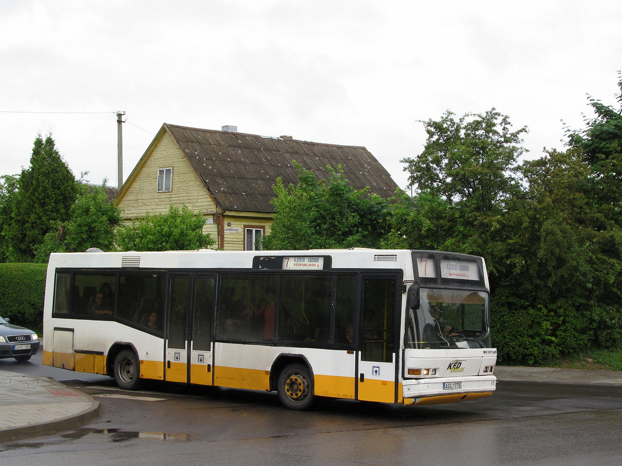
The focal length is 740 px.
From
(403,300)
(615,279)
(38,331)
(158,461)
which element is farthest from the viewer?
(38,331)

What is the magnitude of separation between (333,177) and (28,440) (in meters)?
15.8

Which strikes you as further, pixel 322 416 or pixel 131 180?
pixel 131 180

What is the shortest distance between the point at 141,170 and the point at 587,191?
23003 millimetres

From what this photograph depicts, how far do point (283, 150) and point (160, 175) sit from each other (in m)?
6.94

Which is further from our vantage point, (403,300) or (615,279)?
(615,279)

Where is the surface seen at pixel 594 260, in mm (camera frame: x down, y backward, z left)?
(712, -19240, -7289)

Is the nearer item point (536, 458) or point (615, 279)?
point (536, 458)

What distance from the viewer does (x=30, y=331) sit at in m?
20.5

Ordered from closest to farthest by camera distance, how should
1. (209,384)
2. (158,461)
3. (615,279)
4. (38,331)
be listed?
(158,461) < (209,384) < (615,279) < (38,331)

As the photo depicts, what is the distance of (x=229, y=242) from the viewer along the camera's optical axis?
32930mm

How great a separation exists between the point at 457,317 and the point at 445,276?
0.68m

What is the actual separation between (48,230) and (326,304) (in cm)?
3038

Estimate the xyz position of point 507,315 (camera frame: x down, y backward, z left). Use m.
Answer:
(2.22, -20.08, -5.28)

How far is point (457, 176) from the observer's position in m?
19.7

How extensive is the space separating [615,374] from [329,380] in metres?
10.0

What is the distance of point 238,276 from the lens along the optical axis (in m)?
13.4

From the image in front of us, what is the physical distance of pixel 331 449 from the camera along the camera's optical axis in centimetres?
891

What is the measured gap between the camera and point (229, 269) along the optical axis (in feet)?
44.3

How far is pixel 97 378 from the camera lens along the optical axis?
17.6 m

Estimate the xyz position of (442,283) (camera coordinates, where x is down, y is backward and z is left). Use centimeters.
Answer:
(79, -1175, -207)

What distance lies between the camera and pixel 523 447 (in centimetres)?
901

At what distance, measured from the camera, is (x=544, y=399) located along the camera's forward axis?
14.0 meters
